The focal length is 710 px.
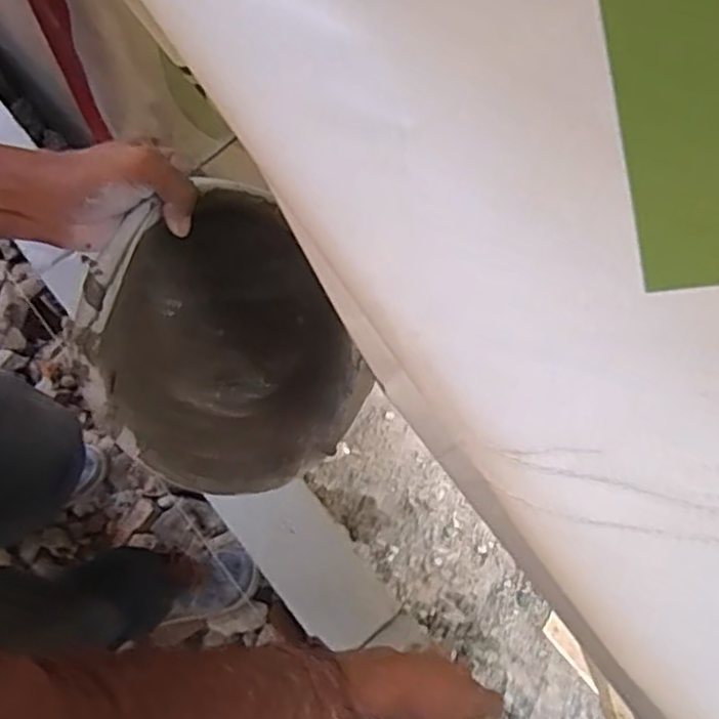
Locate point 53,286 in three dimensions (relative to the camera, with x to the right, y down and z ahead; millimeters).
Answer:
(-402, -96, 935)

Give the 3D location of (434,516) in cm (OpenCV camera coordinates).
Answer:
(16.7, 34.8, 157.7)

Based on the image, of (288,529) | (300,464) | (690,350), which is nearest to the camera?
(690,350)

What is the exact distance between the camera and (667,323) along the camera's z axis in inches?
8.60

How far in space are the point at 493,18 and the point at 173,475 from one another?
46.8 centimetres

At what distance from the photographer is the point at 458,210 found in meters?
0.242

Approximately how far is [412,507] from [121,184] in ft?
4.032

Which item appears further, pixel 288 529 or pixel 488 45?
pixel 288 529

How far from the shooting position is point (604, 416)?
9.16 inches

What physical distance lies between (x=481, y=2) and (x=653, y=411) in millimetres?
141

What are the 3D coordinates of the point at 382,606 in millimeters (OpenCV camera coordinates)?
(25, 269, 773)

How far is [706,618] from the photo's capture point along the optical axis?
22.7 cm

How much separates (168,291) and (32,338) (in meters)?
0.944

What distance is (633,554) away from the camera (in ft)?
0.768

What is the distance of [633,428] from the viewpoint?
0.751 feet

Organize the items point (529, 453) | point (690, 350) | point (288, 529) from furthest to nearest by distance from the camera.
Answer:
point (288, 529), point (529, 453), point (690, 350)

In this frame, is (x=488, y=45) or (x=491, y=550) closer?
(x=488, y=45)

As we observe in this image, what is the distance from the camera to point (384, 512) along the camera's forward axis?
5.095ft

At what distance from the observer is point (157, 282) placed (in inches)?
26.34

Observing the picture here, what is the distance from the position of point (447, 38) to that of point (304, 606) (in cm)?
65.7

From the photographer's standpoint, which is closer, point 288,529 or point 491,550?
point 288,529

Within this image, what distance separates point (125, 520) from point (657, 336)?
1290mm

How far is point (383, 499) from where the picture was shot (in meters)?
1.563
